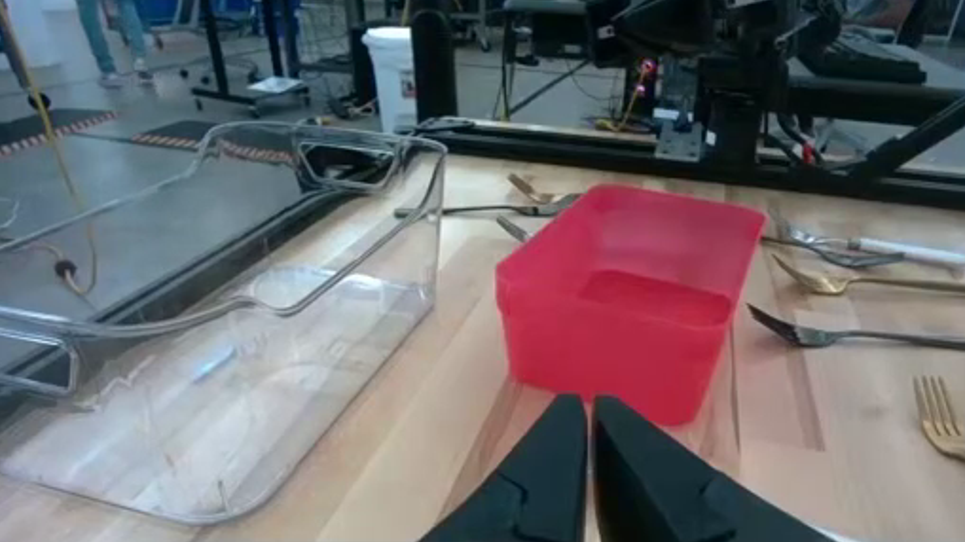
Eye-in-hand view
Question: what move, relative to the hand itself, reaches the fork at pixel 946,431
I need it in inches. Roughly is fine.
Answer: right by 8 inches, then down by 5 inches, then forward by 8 inches

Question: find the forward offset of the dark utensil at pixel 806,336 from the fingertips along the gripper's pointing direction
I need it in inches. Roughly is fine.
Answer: around 11 inches

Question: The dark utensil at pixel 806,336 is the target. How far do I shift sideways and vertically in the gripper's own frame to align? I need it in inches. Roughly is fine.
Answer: right by 7 inches, then down by 4 inches

